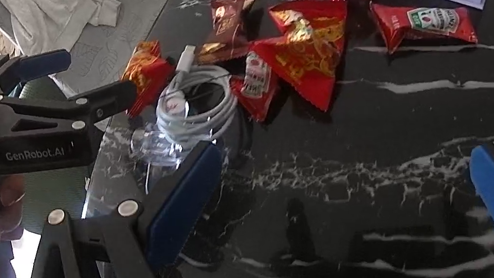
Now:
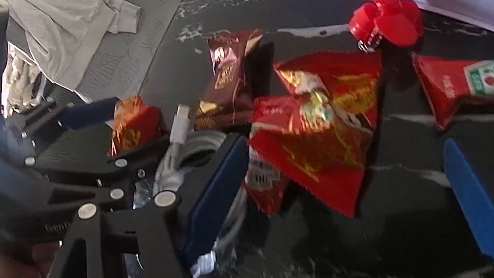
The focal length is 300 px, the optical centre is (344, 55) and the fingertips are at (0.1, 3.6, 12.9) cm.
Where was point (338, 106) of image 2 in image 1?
[316, 33]
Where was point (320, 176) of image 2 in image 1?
[302, 79]
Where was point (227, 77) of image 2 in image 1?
[227, 26]
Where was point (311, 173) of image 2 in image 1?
[296, 77]
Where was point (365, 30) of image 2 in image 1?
out of view
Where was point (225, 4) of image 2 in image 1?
out of view
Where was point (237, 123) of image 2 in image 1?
[234, 57]
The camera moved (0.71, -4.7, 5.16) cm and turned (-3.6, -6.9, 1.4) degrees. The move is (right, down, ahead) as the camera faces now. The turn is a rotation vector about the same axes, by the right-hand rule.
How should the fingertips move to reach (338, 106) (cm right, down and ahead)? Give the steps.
Match in image 1: (316, 33)
Lens distortion: small
With the camera's turn undone = (316, 33) rotated by (3.6, 6.9, -1.4) degrees = (351, 14)
Disparity in y = 14 − 106 = -92 px
Pixels from centre = 14 − 55 = -41 px
Depth = (focal length × move down − pixels from centre × move ahead) / disparity = (300 × (-4.7) − (-41) × 5.16) / (-92) = (-1410 − (-211.56)) / (-92) = -1198.44 / (-92) = 13.0 cm
Right of the camera = (x − centre x) × depth / focal length = (338 − 344) × 13.0 / 300 = -0.3 cm
Down from the camera = (y − centre y) × depth / focal length = (106 − 55) × 13.0 / 300 = 2.2 cm
From the fingertips = (right, down, depth) − fingertips = (-0.3, 2.2, 13.0) − (0.1, 3.6, 12.9) = (-0.4, -1.4, 0.1) cm
Between the fingers? maybe
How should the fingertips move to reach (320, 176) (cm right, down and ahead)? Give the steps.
Match in image 1: (302, 79)
Lens distortion: small
With the camera's turn undone = (302, 79) rotated by (3.6, 6.9, -1.4) degrees = (339, 61)
Disparity in y = 61 − 176 = -115 px
Pixels from centre = 61 − 55 = 6 px
Depth = (focal length × move down − pixels from centre × move ahead) / disparity = (300 × (-4.7) − 6 × 5.16) / (-115) = (-1410 − 30.96) / (-115) = -1440.96 / (-115) = 12.5 cm
Right of the camera ≈ -1.1 cm
Down from the camera ≈ 5.3 cm
From the fingertips = (right, down, depth) − fingertips = (-1.1, 5.3, 12.5) − (0.1, 3.6, 12.9) = (-1.2, 1.7, -0.4) cm
Between the fingers? maybe
